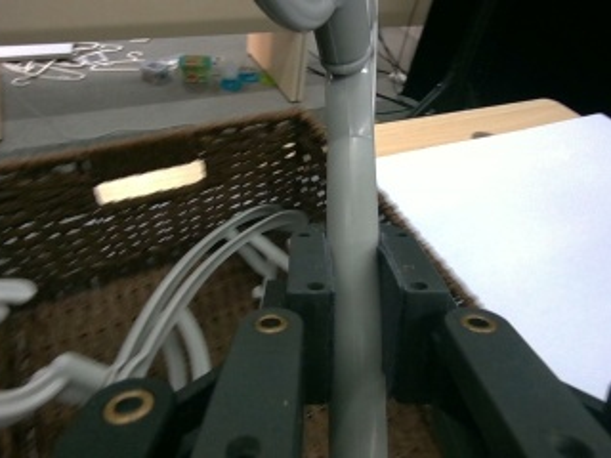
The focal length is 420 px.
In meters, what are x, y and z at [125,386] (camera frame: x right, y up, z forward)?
(-0.027, -0.023, 0.062)

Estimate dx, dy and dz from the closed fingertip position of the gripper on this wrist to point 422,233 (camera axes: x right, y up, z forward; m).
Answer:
(0.112, 0.002, 0.324)

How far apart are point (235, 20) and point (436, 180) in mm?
1288

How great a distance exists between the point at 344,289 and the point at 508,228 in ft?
1.398

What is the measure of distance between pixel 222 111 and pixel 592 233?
1508 millimetres

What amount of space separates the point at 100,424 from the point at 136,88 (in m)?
1.946

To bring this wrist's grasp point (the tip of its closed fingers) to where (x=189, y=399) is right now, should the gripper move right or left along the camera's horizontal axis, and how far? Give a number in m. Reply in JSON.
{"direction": "left", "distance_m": 0.031}

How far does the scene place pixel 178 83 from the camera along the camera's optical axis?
1.842m

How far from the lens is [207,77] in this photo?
1.838 m

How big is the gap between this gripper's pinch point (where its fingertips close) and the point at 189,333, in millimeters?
228

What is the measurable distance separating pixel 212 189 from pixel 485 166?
1.221ft

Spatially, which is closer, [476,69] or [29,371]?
[29,371]

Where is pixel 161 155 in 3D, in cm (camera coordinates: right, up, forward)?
(-10.7, 5.5, 31.0)

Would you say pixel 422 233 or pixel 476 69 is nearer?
pixel 422 233

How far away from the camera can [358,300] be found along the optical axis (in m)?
0.094

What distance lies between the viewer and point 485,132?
2.058ft

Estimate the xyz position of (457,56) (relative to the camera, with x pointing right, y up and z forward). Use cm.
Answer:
(53.6, 61.0, 144.5)

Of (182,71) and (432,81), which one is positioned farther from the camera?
(182,71)

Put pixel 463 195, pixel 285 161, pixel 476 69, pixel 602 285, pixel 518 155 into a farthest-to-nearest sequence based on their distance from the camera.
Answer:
pixel 476 69 > pixel 518 155 > pixel 463 195 > pixel 602 285 > pixel 285 161

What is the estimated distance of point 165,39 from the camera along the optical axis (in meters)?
2.065

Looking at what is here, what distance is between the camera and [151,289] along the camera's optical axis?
344 mm

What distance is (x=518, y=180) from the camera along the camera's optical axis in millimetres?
529

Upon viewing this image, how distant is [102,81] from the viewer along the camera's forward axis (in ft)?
5.808

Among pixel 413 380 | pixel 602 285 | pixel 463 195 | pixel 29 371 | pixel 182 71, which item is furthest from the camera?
pixel 182 71

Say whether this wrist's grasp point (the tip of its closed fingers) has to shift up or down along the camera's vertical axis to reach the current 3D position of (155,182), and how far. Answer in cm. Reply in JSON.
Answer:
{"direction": "up", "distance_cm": 5.5}

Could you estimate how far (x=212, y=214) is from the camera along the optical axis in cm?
37.1
